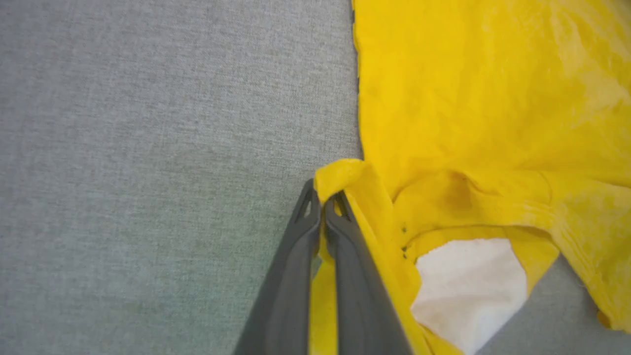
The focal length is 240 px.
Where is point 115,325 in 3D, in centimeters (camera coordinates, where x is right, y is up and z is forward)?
(-8.8, -6.9, 10.0)

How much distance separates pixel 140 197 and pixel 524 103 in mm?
224

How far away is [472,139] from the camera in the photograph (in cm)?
13.7

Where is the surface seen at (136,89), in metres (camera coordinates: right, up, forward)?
(-0.085, 0.038, 0.111)

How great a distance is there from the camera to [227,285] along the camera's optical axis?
111 millimetres

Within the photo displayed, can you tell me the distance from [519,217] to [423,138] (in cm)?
5.7

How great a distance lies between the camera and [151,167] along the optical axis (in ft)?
0.36

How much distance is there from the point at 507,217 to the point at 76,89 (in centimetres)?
20.4

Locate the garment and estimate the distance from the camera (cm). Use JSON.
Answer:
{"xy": [469, 98], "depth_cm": 14.1}

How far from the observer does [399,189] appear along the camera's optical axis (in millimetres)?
123

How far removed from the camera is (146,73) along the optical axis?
11.3 centimetres

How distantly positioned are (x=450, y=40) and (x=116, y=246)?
0.688ft

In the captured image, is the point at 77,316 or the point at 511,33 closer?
the point at 77,316

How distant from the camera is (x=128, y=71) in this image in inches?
4.40

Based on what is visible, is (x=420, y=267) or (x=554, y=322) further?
(x=554, y=322)

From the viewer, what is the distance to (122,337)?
0.329ft

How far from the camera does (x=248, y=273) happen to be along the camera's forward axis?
0.11 meters
